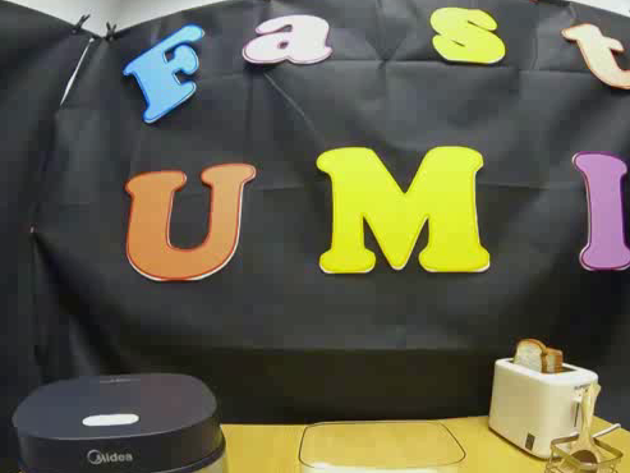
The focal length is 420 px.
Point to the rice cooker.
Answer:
(120, 457)

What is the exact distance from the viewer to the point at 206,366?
0.77 metres

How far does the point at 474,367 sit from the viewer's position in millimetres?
724

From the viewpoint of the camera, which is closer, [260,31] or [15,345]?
[15,345]

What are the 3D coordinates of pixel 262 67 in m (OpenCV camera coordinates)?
(-0.130, -0.497, 0.947)

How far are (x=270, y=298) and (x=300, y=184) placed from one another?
0.901ft

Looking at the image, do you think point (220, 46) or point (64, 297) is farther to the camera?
point (220, 46)

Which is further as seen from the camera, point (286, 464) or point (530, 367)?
point (530, 367)

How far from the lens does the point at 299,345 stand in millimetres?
756

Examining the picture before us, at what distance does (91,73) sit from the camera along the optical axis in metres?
1.02

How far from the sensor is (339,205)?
810mm

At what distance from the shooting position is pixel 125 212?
2.871 feet

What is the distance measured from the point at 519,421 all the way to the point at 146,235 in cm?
85.0

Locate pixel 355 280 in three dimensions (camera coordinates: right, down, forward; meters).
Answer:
(0.080, 0.096, 0.782)

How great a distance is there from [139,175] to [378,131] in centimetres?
55.4

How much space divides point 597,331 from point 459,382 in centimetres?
31.8

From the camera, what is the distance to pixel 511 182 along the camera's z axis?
75.0 cm

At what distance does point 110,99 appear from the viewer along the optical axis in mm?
997
